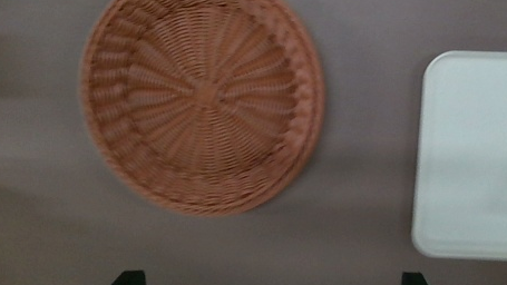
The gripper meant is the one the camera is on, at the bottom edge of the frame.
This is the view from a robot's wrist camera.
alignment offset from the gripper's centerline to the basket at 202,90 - left by 121 mm; up by 48 mm
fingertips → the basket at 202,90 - 416 mm
